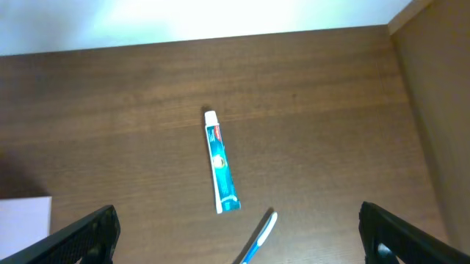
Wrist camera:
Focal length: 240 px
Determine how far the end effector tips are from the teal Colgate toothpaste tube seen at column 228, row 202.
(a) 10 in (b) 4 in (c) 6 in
a

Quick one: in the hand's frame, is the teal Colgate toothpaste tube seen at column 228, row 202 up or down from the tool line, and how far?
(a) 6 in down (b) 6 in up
a

